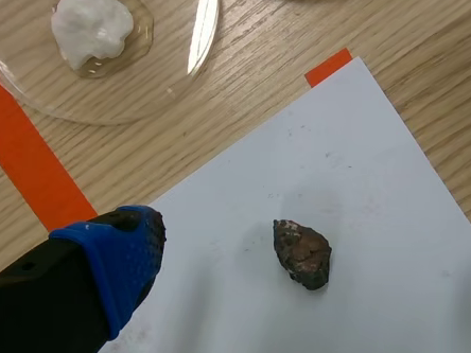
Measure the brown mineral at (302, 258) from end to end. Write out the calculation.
Actual size ≈ 2.1 cm
Endpoints: (302, 226), (302, 284)
Size in the image = 284 - 226 = 58 px
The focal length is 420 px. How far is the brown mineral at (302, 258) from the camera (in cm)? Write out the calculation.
Depth = focal length · actual size / size in the image = 420 · 2.1 / 58 = 15.2 cm
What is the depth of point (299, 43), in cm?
15.8
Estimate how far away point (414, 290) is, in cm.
16.3
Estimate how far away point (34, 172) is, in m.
0.160
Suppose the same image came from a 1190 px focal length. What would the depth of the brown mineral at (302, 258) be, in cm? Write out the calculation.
Depth = focal length · actual size / size in the image = 1190 · 2.1 / 58 = 43.1 cm
